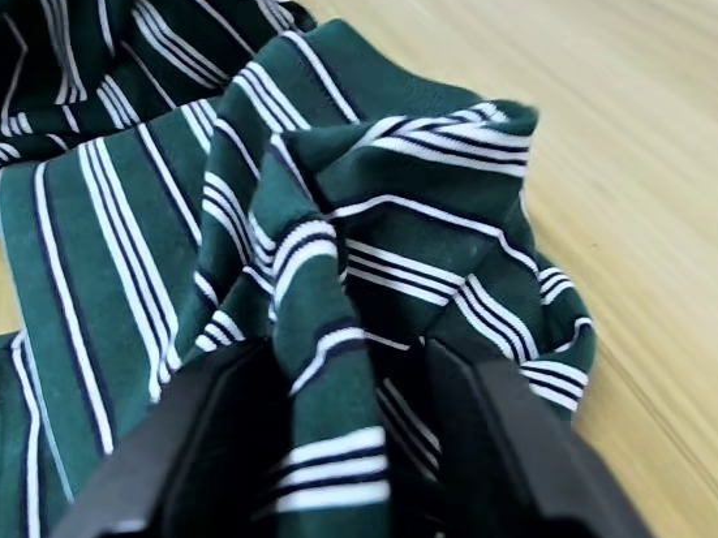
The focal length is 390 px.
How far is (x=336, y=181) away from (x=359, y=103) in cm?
5.4

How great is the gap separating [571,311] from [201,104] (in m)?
0.165

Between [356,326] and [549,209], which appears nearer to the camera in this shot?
[356,326]

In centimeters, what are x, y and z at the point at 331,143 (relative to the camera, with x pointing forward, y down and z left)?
(10.3, -3.2, 0.7)

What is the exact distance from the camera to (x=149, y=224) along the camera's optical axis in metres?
0.140

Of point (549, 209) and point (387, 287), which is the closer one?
point (387, 287)

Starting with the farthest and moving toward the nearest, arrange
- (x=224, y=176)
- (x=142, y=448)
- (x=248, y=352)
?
(x=224, y=176) → (x=248, y=352) → (x=142, y=448)

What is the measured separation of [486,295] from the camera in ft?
0.360

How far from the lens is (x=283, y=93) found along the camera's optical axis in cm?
13.8

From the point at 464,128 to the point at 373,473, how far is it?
8.0cm

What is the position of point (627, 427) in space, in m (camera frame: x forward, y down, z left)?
(0.110, 0.045, -0.077)

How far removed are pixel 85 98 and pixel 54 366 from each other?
0.453 feet

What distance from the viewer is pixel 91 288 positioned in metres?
0.127

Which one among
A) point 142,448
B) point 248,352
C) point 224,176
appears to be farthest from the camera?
point 224,176

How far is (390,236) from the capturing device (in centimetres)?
10.3

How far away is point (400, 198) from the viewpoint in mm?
101

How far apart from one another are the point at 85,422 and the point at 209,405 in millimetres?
68

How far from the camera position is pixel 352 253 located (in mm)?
102

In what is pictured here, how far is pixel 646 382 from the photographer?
0.115m

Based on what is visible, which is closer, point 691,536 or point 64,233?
point 691,536

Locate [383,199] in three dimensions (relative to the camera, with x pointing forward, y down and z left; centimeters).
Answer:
(10.0, -1.7, -0.6)

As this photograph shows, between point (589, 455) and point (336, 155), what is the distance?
8.3cm

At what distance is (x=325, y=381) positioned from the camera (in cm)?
7.5
